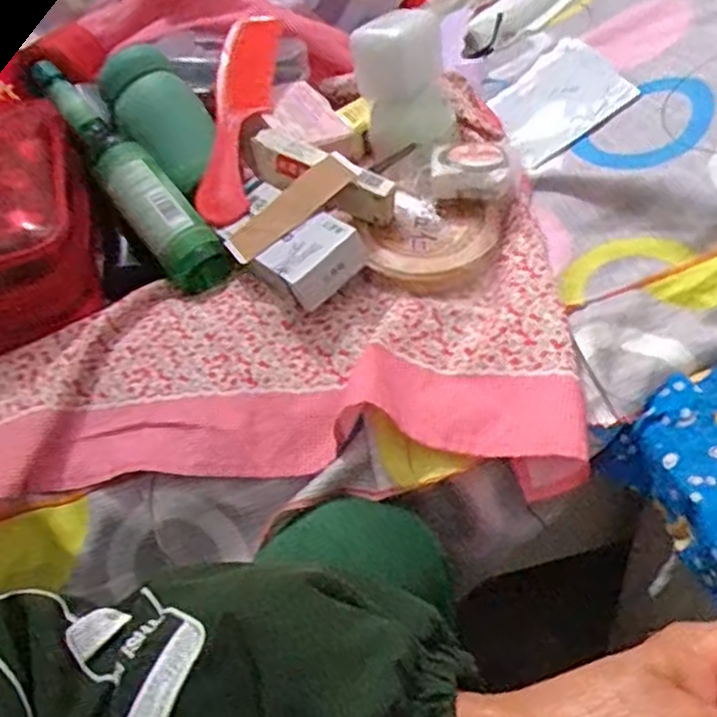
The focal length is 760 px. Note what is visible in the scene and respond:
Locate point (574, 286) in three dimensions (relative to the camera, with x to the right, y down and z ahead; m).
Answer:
(0.157, -0.053, 0.549)

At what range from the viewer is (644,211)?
1.899 feet

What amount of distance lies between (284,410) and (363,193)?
18.1 centimetres

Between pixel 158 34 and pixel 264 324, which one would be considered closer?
pixel 264 324

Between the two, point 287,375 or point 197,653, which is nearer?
point 197,653

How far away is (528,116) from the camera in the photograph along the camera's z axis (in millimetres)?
700

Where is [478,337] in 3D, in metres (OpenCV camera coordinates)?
(0.084, -0.015, 0.529)

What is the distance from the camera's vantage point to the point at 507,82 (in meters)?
0.761

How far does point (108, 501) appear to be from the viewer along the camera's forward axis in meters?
0.499

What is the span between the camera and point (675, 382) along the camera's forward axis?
0.504 meters

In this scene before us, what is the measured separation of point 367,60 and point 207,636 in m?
0.511

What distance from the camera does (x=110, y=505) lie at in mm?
499

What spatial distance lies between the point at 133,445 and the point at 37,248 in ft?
0.566

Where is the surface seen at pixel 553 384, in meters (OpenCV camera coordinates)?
(0.127, 0.017, 0.493)

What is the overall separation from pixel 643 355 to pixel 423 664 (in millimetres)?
306

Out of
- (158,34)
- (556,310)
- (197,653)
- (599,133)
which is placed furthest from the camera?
(158,34)

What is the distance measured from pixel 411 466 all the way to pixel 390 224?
213 mm

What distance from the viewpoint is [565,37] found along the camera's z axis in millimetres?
767

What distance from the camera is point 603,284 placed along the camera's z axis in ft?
1.819

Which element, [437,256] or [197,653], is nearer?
[197,653]

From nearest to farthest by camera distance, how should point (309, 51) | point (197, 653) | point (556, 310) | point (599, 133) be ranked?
point (197, 653), point (556, 310), point (599, 133), point (309, 51)

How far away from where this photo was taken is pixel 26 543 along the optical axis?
19.50 inches

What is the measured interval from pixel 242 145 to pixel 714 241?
387mm
